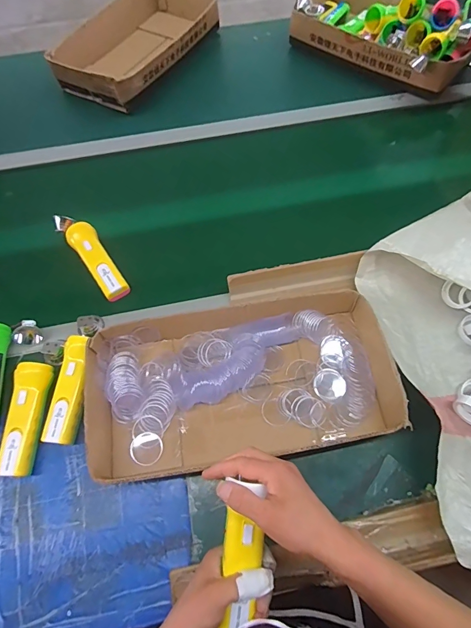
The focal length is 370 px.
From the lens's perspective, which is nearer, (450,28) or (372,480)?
(372,480)

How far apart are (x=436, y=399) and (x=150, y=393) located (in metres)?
0.417

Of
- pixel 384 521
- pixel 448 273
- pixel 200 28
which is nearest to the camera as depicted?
pixel 384 521

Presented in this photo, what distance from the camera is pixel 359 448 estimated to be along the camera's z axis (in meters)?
0.514

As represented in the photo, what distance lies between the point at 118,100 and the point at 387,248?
0.678m

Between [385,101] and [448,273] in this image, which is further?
[385,101]

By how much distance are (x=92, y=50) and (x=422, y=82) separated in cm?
80.2

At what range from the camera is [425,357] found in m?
0.570

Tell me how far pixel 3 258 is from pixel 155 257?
0.298 meters

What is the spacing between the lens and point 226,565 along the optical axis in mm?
384

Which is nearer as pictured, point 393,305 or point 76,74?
point 393,305

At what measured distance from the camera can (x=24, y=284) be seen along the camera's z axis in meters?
0.803

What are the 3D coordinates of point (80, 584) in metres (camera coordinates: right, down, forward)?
(-0.199, 0.349, 0.465)

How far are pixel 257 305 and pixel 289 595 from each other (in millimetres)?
389

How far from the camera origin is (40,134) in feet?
3.038

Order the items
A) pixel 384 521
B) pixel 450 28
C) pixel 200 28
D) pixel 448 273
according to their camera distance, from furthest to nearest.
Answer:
pixel 200 28 → pixel 450 28 → pixel 448 273 → pixel 384 521

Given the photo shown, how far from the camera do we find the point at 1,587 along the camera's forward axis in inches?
18.36

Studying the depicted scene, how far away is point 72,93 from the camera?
91.7 cm

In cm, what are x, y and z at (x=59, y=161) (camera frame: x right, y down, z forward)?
(-38.1, -33.0, 82.3)

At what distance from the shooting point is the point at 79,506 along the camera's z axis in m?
0.506

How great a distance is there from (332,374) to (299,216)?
363mm

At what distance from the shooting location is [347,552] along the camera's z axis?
336 mm

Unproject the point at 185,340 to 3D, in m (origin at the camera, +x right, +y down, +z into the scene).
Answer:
(-0.079, 0.044, 0.593)
